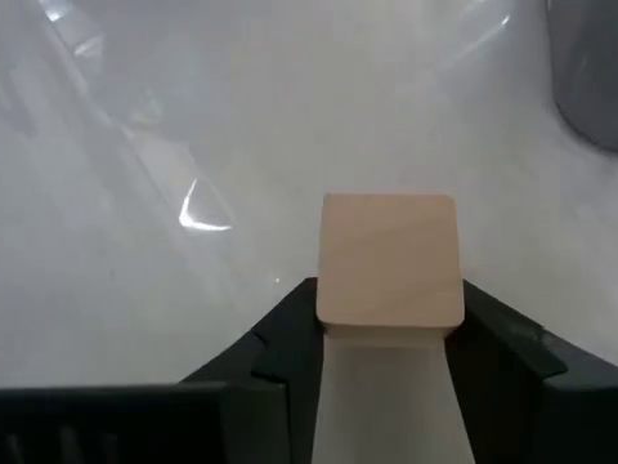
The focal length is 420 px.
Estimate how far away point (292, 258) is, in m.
0.13
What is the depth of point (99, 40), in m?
0.19
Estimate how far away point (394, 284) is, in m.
0.08
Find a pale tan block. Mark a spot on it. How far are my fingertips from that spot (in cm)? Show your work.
Where the fingertips would meet: at (391, 301), depth ≈ 10.9 cm
Pale tan block: at (389, 284), depth ≈ 8.2 cm
Forward = object depth - fingertip depth = 8.2 - 10.9 = -2.7 cm
Right of the fingertips ≈ -0.3 cm
Down from the fingertips ≈ -0.8 cm
Total distance = √(forward² + right² + down²) = √((-2.7)² + (-0.3)² + (-0.8)²) = 2.8 cm
